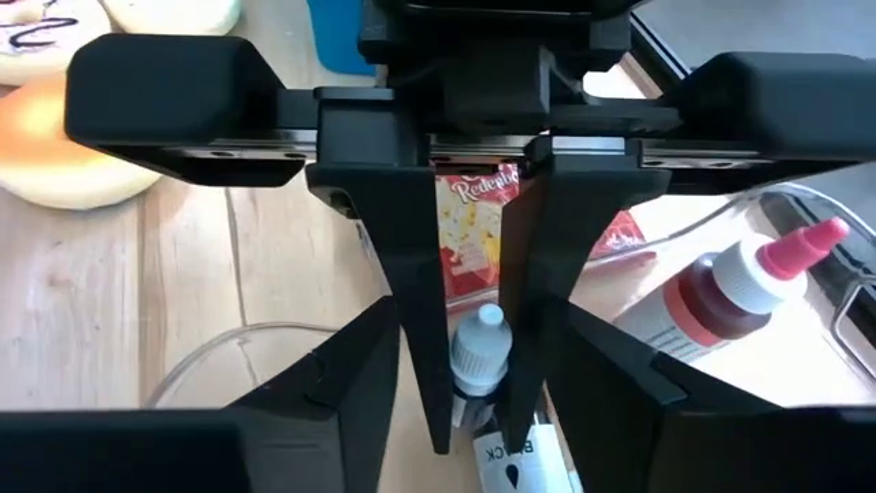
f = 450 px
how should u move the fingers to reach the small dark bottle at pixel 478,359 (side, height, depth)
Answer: Left 0.000 m, down 0.009 m and back 0.004 m.
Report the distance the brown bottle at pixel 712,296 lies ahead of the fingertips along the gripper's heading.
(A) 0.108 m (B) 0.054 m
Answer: (B)
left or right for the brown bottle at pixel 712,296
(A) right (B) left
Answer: (A)
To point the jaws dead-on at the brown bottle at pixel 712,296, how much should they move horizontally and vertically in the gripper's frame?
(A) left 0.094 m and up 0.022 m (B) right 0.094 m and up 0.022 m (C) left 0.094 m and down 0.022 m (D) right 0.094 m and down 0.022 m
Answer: (D)
